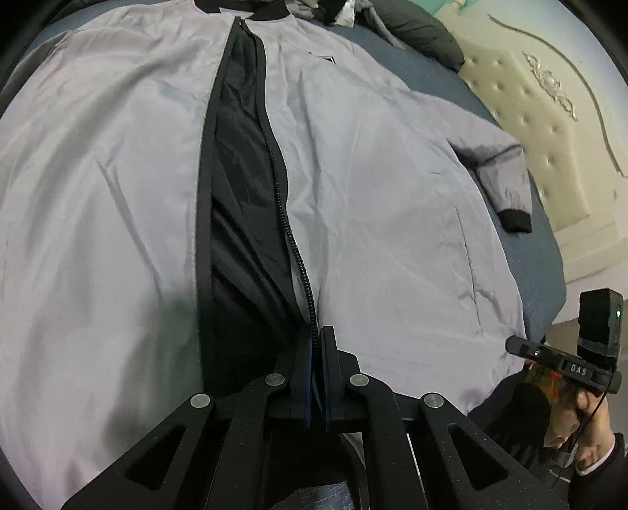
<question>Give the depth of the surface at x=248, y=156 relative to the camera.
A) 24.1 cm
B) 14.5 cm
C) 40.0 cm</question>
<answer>B)</answer>
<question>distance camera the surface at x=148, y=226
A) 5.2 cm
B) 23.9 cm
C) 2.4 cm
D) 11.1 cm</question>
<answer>D)</answer>
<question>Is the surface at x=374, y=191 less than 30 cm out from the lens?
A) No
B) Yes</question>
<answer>B)</answer>
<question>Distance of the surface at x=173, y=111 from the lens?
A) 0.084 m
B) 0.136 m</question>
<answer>B)</answer>
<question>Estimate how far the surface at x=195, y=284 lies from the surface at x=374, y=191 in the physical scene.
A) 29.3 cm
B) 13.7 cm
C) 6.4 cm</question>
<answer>B)</answer>
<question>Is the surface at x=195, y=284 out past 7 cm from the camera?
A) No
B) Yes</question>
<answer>B)</answer>
